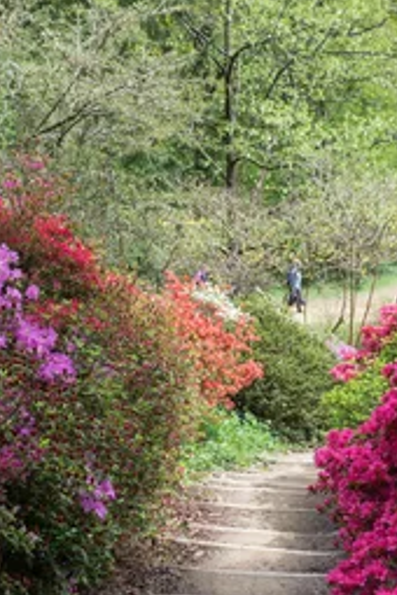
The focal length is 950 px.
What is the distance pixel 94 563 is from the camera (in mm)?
4189

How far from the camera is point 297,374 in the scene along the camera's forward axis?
12.5 meters

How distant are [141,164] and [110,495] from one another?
12.6m

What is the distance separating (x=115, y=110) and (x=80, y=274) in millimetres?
5773

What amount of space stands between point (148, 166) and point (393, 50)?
5.89 meters

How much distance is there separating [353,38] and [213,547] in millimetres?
14070

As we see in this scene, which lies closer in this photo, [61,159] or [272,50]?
[61,159]

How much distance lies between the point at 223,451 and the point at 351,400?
3.60 meters

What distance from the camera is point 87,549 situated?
4121mm

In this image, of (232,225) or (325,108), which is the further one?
(325,108)

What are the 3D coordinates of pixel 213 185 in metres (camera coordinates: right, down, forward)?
(0.31, -2.21, 19.12)

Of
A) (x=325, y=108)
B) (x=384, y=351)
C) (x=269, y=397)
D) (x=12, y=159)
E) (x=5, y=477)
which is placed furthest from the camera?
(x=325, y=108)

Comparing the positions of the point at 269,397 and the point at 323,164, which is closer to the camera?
the point at 269,397

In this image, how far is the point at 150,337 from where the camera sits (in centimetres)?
649

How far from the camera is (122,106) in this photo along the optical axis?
37.3 feet

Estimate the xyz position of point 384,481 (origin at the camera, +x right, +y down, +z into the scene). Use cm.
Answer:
(73, 73, 367)

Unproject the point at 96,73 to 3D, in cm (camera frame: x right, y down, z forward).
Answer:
(-118, -261, 1142)

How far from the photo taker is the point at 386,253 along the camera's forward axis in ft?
59.6

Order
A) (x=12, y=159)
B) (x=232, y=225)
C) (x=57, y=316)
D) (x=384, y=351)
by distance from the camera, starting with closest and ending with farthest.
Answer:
(x=57, y=316) < (x=384, y=351) < (x=12, y=159) < (x=232, y=225)

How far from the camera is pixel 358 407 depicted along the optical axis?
248 inches

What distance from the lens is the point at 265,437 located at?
11150 millimetres

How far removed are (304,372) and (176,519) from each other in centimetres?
613

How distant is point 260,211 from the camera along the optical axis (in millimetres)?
16910
